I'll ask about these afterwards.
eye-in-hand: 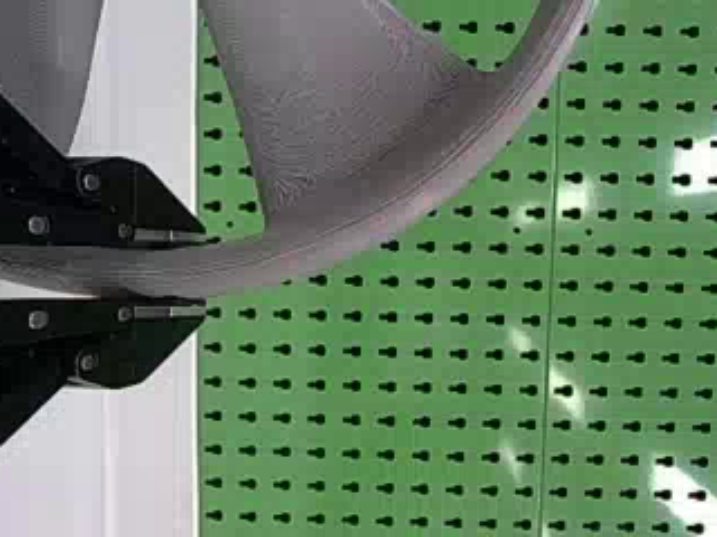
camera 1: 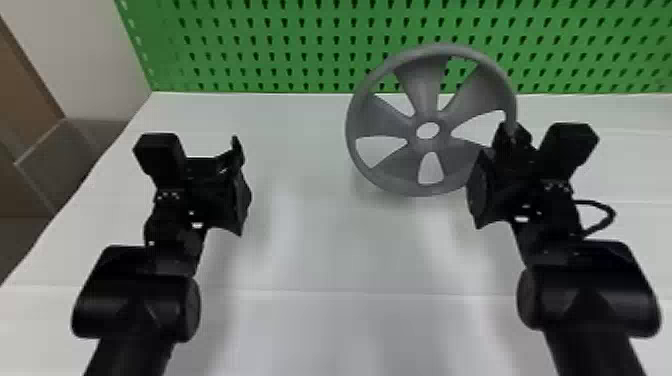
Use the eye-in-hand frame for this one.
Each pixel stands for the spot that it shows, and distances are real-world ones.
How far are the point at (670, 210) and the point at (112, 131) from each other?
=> 69.6 cm
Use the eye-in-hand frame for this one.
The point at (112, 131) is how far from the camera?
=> 51.1 cm
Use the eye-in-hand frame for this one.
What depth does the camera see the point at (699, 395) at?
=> 64.8 cm
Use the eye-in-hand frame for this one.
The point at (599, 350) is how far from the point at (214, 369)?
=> 54.7 cm
